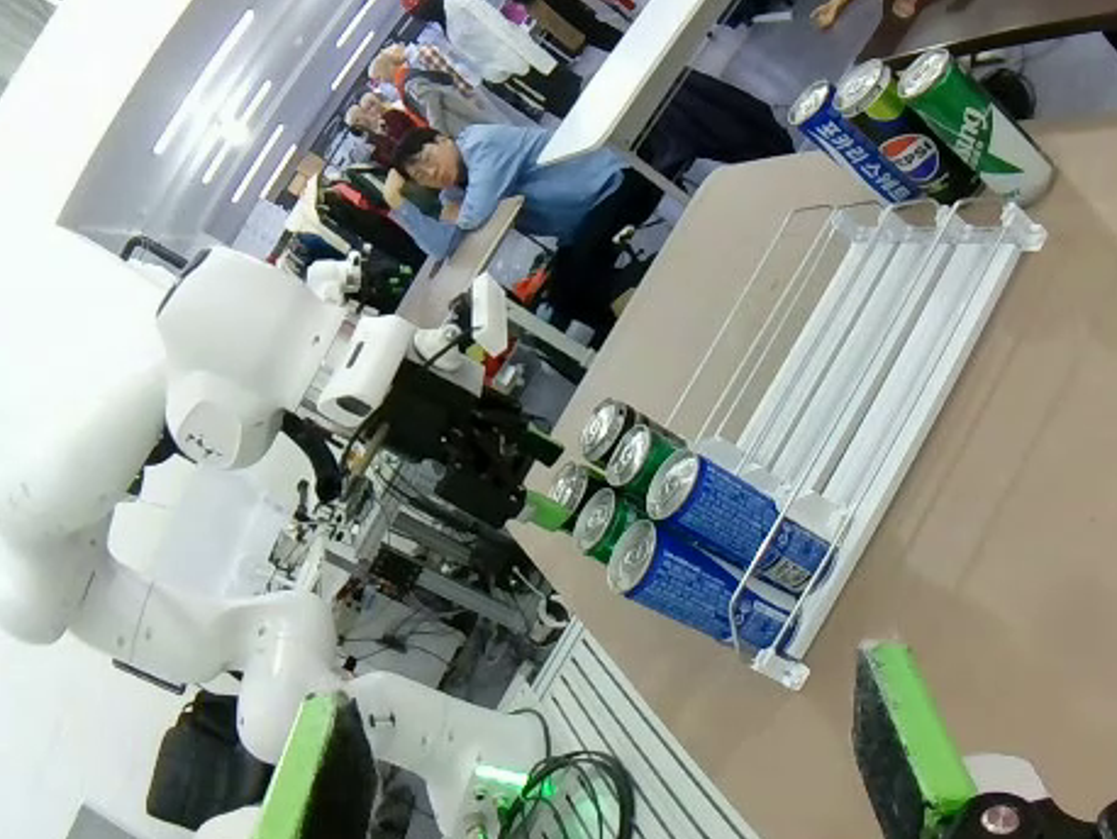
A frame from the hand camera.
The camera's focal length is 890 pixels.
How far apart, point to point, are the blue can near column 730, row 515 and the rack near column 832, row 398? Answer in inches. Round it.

8in

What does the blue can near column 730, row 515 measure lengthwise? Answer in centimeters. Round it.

14cm

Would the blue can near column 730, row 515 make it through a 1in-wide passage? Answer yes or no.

no

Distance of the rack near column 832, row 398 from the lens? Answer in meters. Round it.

0.72m

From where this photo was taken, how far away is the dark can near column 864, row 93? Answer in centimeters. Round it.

65cm

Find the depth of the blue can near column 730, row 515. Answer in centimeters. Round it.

57cm

